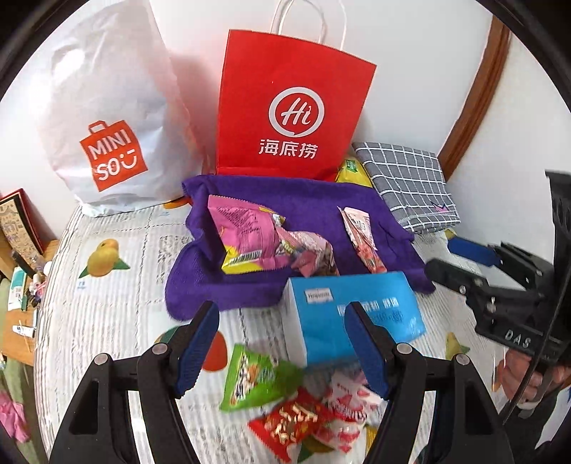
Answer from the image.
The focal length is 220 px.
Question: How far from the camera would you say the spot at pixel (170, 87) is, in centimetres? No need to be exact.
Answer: 20cm

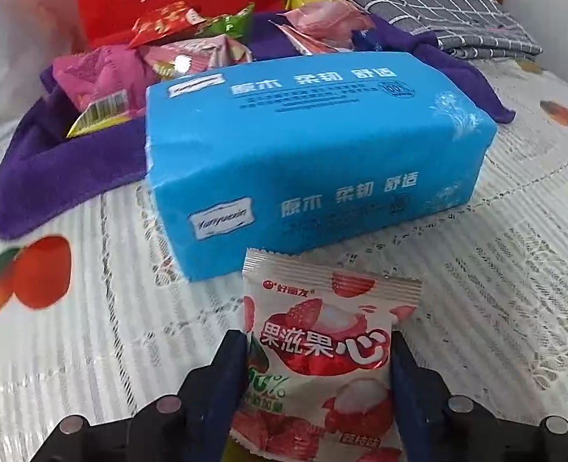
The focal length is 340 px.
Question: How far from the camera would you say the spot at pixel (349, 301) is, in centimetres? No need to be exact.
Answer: 11cm

